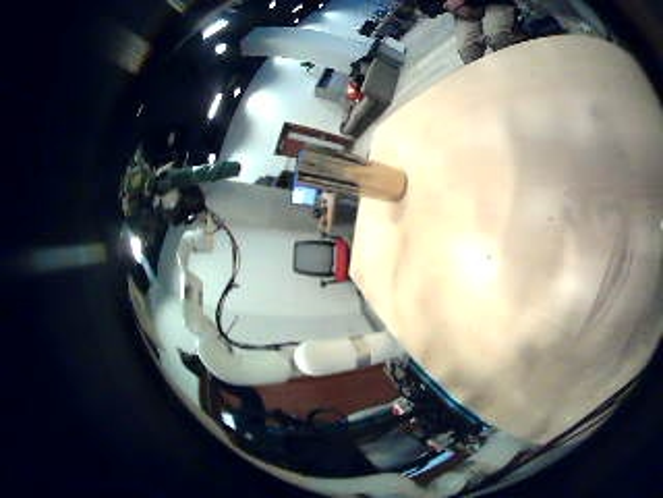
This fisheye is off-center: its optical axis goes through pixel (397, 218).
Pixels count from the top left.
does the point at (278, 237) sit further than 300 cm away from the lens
No
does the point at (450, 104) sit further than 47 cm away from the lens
No
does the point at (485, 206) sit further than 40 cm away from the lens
No
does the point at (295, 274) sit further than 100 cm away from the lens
Yes
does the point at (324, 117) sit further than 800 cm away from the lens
No
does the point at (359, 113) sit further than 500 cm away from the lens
No
